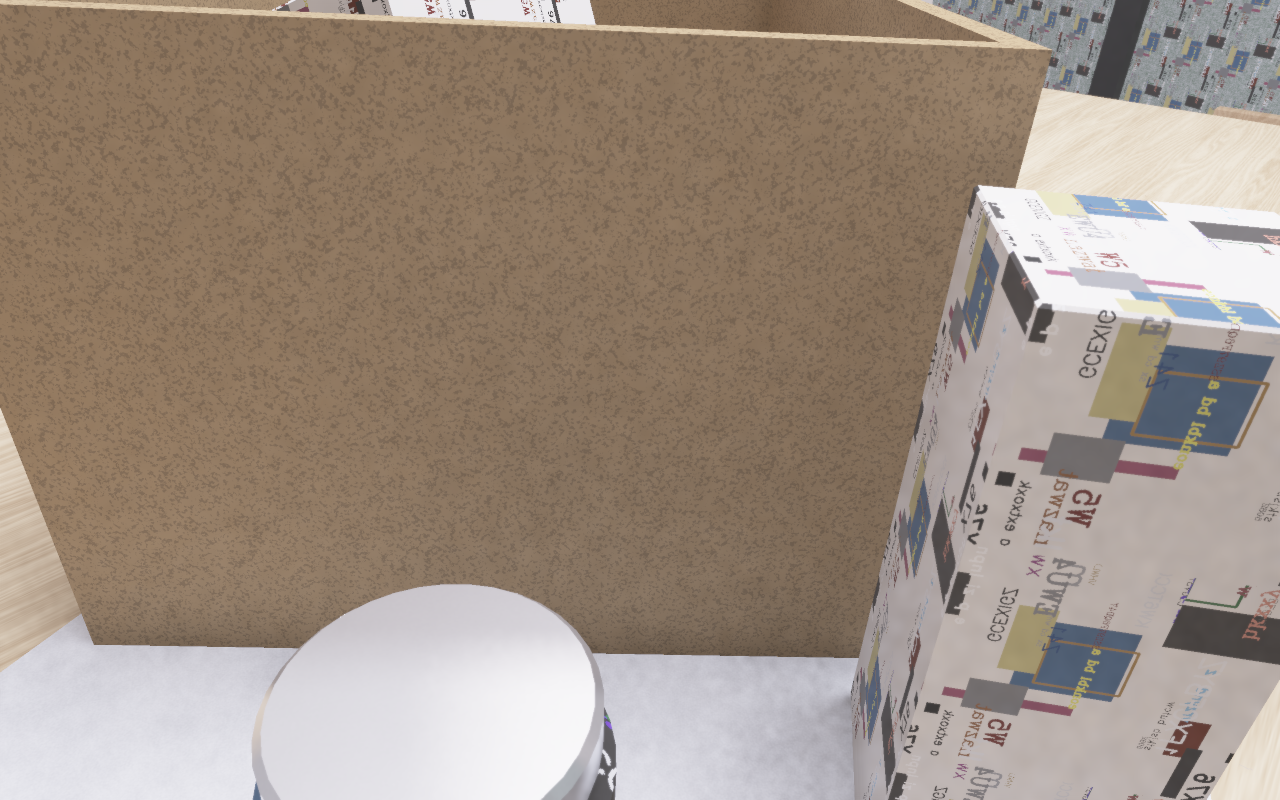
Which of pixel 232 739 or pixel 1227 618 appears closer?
pixel 1227 618

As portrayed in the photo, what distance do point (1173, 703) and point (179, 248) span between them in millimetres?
279

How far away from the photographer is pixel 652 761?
0.29 meters

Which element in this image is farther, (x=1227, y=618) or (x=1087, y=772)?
(x=1087, y=772)

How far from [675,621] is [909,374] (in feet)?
0.41

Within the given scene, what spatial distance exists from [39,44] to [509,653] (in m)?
0.19

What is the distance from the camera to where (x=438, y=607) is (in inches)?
7.76

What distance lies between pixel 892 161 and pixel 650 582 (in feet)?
0.54

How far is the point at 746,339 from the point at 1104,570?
0.12 m

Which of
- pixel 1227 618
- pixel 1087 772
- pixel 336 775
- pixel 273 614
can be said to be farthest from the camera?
pixel 273 614

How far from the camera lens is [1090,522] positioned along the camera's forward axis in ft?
0.58

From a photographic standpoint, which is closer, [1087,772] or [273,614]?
[1087,772]

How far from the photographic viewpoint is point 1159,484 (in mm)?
168

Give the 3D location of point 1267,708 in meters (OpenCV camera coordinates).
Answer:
(0.233, 0.114, 0.319)

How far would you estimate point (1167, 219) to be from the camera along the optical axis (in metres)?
0.20

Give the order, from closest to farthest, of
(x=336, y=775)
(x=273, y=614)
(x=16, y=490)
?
(x=336, y=775)
(x=273, y=614)
(x=16, y=490)

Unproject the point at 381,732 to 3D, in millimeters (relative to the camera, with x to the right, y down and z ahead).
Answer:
(-50, 65, 168)

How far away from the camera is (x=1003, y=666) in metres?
0.20

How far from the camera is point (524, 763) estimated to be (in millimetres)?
163

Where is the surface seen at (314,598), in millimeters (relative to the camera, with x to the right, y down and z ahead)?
(-118, 72, 311)

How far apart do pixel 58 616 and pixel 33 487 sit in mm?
78

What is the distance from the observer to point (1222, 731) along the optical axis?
196 millimetres

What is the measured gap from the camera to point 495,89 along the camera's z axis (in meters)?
0.22
